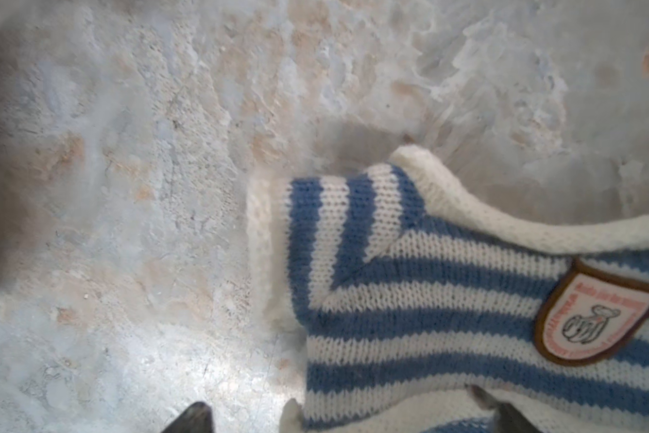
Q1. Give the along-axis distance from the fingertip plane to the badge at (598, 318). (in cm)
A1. 2.1 cm

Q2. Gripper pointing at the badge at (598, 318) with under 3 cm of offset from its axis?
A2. no

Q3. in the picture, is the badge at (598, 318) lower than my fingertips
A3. no

